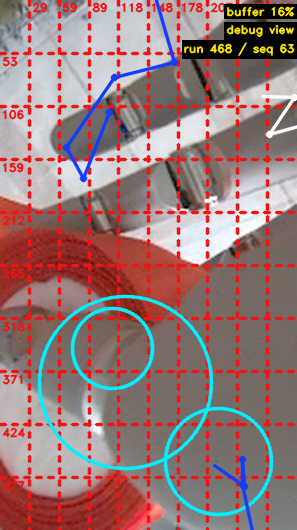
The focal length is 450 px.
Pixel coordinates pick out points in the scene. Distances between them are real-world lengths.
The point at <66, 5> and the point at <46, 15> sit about 19 millimetres from each other.
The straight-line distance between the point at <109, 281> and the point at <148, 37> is 340 millimetres.
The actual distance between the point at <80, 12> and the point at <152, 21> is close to 56 millimetres.
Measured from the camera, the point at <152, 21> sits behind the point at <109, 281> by 277 millimetres.
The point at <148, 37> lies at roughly 396 millimetres from the camera.
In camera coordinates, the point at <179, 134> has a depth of 419 millimetres.
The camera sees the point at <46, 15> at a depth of 416 millimetres.
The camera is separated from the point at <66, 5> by 407 millimetres.
